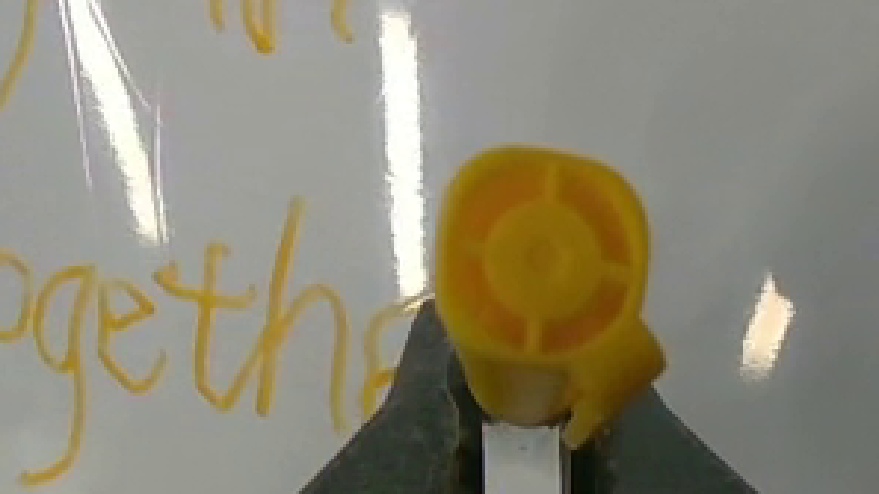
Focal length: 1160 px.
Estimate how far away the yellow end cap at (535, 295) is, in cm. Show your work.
Real span ~ 1.4 cm
Edge pixels: (438, 306), (644, 284)
Span in the image = sqrt((644 - 438)**2 + (306 - 284)**2) = 207 px
Depth = focal length * real span / span in the image = 1160 * 1.4 / 207 = 7.8 cm
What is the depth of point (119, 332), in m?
0.256
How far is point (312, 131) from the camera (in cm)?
22.3
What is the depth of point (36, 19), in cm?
24.6
